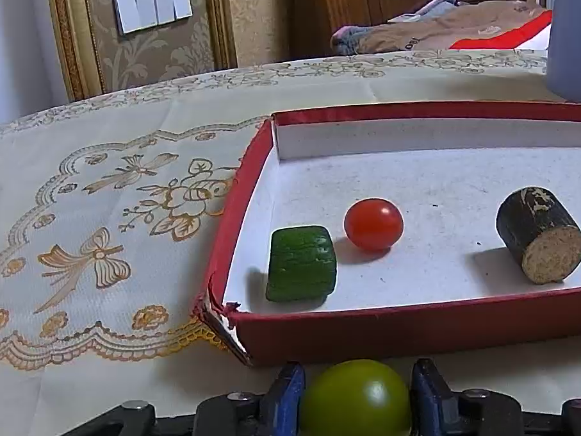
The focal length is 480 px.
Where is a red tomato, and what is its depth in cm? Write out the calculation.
Position in the image: (371, 221)
Endpoints: (353, 204), (393, 244)
Apparent size = sqrt((393 - 353)^2 + (244 - 204)^2) = 57 px
True size: about 2.7 cm
Depth = focal length * true size / apparent size = 480 * 2.7 / 57 = 22.7 cm
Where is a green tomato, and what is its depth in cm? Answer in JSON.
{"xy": [353, 412], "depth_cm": 12.6}
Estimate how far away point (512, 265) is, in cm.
22.5
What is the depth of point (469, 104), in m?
0.316
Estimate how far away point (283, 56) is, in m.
1.195
